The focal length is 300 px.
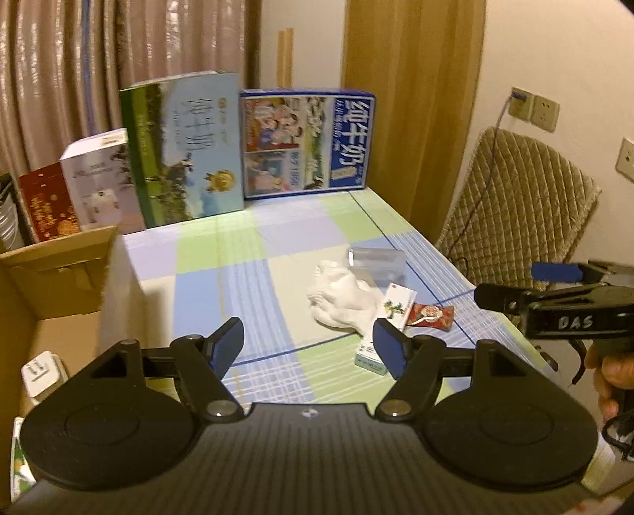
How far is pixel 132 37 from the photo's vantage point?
82.0cm

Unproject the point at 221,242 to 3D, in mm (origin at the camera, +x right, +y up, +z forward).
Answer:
(-163, 26, 488)

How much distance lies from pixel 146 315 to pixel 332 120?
486 mm

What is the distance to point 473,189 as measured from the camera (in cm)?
81.8

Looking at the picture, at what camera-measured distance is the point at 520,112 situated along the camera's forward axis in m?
0.638

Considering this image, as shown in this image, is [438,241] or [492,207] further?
[438,241]

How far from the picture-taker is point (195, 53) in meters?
1.015

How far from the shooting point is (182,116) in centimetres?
40.8

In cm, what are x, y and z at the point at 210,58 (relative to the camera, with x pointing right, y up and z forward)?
(-48.8, 92.0, 107.9)

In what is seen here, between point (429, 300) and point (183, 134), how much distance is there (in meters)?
0.473

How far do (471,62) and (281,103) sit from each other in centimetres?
66.3

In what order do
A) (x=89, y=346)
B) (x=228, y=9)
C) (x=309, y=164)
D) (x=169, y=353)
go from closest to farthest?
(x=169, y=353)
(x=89, y=346)
(x=309, y=164)
(x=228, y=9)

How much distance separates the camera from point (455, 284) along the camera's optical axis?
1.443 feet

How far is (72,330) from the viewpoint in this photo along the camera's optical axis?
0.979 feet

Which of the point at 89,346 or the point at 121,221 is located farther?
the point at 121,221

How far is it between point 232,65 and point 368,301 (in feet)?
4.238

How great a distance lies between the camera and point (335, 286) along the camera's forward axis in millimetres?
361

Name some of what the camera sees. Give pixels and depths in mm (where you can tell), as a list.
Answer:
- clear plastic case (376, 261)
- open cardboard box (47, 277)
- white charger (41, 374)
- red snack packet (430, 315): 370 mm
- checked tablecloth (221, 277): 422 mm
- padded chair (515, 205): 694 mm
